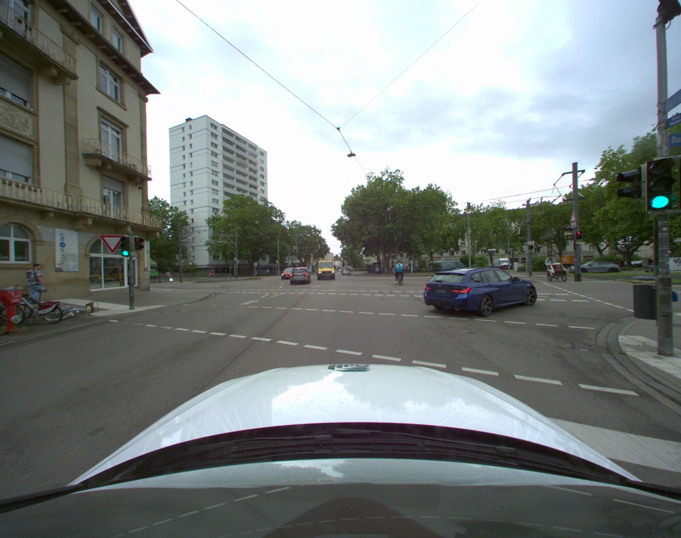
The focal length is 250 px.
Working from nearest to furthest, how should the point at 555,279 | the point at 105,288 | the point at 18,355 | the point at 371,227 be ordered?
the point at 18,355
the point at 105,288
the point at 555,279
the point at 371,227

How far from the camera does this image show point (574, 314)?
777 centimetres

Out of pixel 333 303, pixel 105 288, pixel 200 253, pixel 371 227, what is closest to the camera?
pixel 333 303

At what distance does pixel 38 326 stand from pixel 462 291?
1263 cm

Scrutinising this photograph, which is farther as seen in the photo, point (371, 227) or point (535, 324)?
point (371, 227)

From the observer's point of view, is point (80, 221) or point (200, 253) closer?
point (80, 221)

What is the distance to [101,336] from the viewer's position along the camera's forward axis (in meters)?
6.48

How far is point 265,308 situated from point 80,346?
540 cm

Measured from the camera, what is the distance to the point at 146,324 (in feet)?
25.1

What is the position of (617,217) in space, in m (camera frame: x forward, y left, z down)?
(36.19, -38.69, -7.01)

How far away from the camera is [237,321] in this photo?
7.67 meters

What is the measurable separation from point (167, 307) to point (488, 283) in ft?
42.9

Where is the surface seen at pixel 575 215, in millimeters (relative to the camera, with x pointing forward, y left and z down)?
(15962, -14424, -3238)

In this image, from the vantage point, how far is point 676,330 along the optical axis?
562cm

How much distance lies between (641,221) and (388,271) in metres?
39.8

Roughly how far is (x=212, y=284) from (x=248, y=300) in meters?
18.1

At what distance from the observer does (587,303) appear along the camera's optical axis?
9.31m

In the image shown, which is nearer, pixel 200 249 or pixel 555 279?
pixel 555 279

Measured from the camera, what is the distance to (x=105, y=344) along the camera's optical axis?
567cm

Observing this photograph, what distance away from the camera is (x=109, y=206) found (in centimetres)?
1666

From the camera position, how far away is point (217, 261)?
75.5 m

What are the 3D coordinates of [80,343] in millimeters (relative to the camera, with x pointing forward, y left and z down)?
(5853, 6083, 1720)

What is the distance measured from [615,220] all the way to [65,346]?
66.3 m
